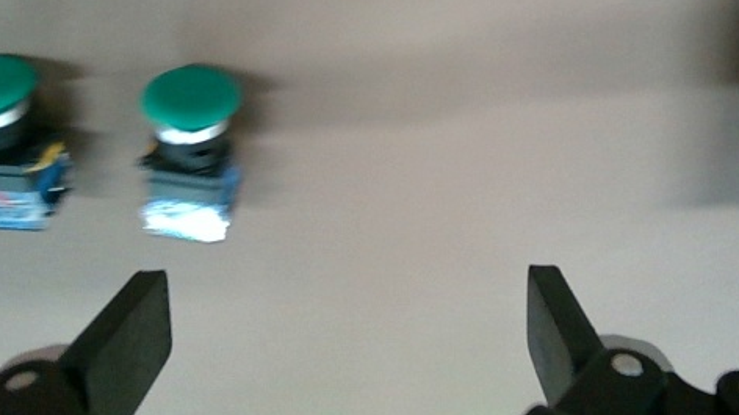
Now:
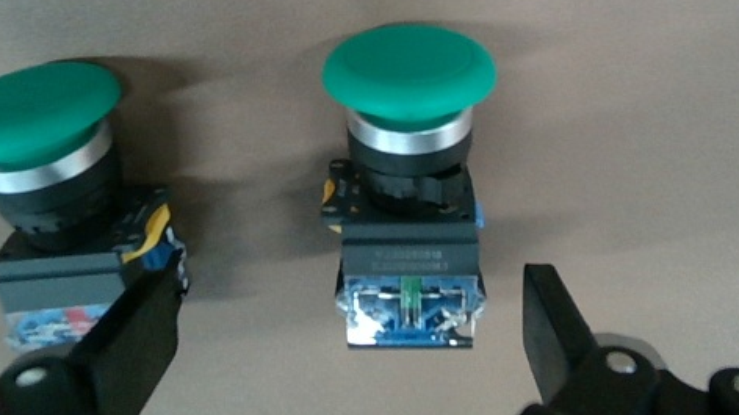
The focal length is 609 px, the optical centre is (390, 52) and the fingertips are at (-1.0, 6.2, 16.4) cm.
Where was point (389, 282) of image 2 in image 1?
[173, 203]
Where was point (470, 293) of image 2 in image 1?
[217, 215]
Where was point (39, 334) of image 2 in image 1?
out of view
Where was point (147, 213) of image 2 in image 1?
[45, 146]
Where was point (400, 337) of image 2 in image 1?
[179, 233]
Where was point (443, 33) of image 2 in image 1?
[216, 78]
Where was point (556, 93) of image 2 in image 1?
[287, 114]
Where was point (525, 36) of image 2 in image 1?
[268, 81]
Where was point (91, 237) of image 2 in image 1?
[13, 155]
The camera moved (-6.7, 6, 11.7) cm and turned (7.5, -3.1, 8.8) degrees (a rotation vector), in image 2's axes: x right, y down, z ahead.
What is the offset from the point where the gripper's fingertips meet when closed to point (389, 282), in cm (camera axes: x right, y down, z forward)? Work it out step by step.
In image 1: (173, 203)
Lens distortion: small
Corrected for the turn = (173, 203) rotated by (-7.5, 3.1, -8.8) degrees = (233, 318)
Parallax in x = 233 − 389 = -156 px
Pixels from centre = 233 − 390 = -157 px
Depth = (focal length × move right − pixels from centre × move ahead) ÷ parallax = (609 × (-6.7) − (-157) × 11.7) ÷ (-156) = (-4080.3 − (-1836.9)) ÷ (-156) = -2243.4 ÷ (-156) = 14.4 cm
Right of the camera = (x − centre x) × depth ÷ focal length = (389 − 390) × 14.4 ÷ 609 = 0.0 cm
Down from the camera = (y − centre y) × depth ÷ focal length = (282 − 52) × 14.4 ÷ 609 = 5.4 cm
Offset = (right, down, depth) − fingertips = (0.0, 5.4, 14.4) − (-1.0, 6.2, 16.4) = (1.0, -0.8, -2.0) cm
If I closed now, would that point be between the fingertips? yes
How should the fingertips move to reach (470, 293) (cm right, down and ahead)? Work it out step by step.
In image 1: (217, 215)
Lens distortion: small
Corrected for the turn = (217, 215) rotated by (-7.5, 3.1, -8.8) degrees = (279, 324)
Parallax in x = 279 − 470 = -191 px
Pixels from centre = 279 − 390 = -111 px
Depth = (focal length × move right − pixels from centre × move ahead) ÷ parallax = (609 × (-6.7) − (-111) × 11.7) ÷ (-191) = (-4080.3 − (-1298.7)) ÷ (-191) = -2781.6 ÷ (-191) = 14.6 cm
Right of the camera = (x − centre x) × depth ÷ focal length = (470 − 390) × 14.6 ÷ 609 = 1.9 cm
Down from the camera = (y − centre y) × depth ÷ focal length = (293 − 52) × 14.6 ÷ 609 = 5.8 cm
Offset = (right, down, depth) − fingertips = (1.9, 5.8, 14.6) − (-1.0, 6.2, 16.4) = (2.9, -0.4, -1.8) cm
If I closed now, would that point be between the fingertips? maybe
